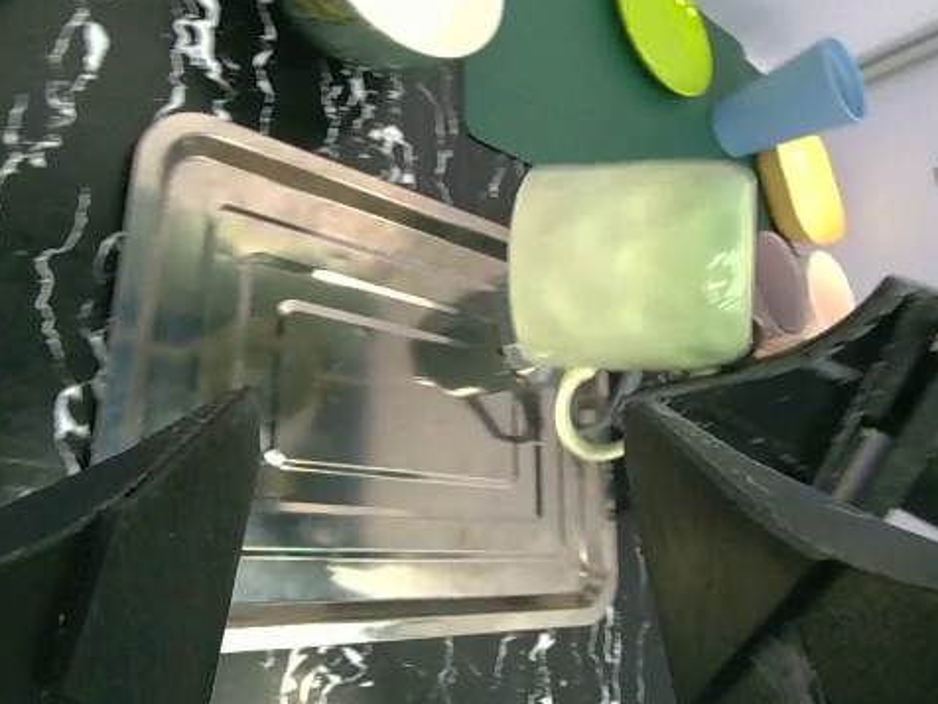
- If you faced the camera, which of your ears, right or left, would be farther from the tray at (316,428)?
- left
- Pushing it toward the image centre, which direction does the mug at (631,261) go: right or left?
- left
